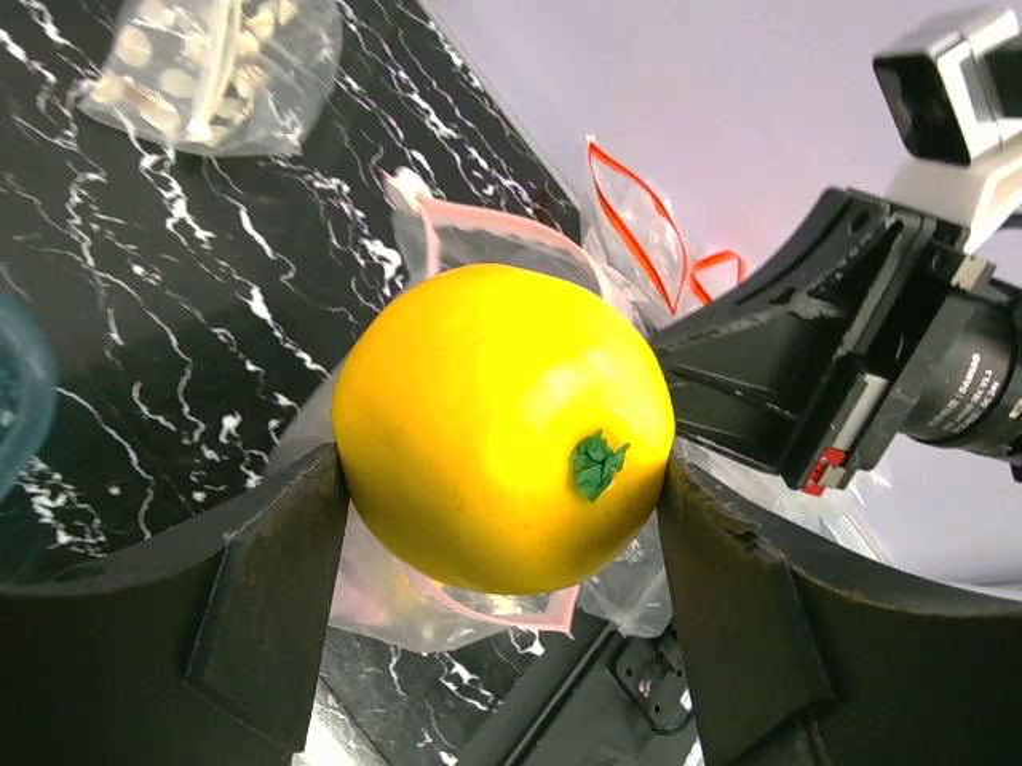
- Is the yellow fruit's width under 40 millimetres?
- No.
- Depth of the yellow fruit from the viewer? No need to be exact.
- 116 millimetres.
